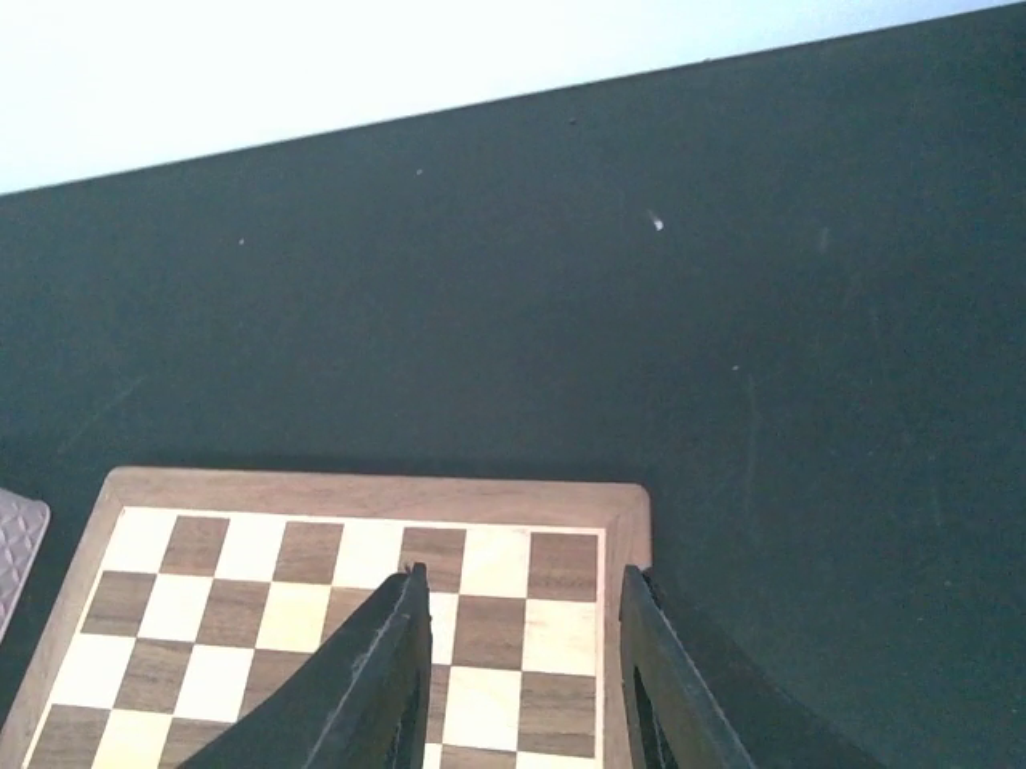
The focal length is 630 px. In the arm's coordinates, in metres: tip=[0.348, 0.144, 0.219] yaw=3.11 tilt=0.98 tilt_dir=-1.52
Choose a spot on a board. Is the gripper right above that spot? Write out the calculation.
Board: at (209, 601)
Spot straight below the gripper: (578, 695)
Gap right in the picture ≈ -0.172 m
Gap up in the picture ≈ 0.041 m
Picture right, in the arm's axes = (cos(yaw), sin(yaw)) = (cos(3.11), sin(3.11)) = (-1.000, 0.032)
Picture up, in the arm's axes = (-sin(yaw), cos(yaw)) = (-0.032, -1.000)
Move = gap right × picture right + gap up × picture up = -0.172 × (-1.000, 0.032) + 0.041 × (-0.032, -1.000) = (0.171, -0.047) m
Target = tip + move = (0.348, 0.144) + (0.171, -0.047) = (0.519, 0.097) m
Distance to move = √(0.171² + (-0.047)²) = 0.177 m
Lined up (within 0.02 m)? 0.177 ≥ 0.02, so no
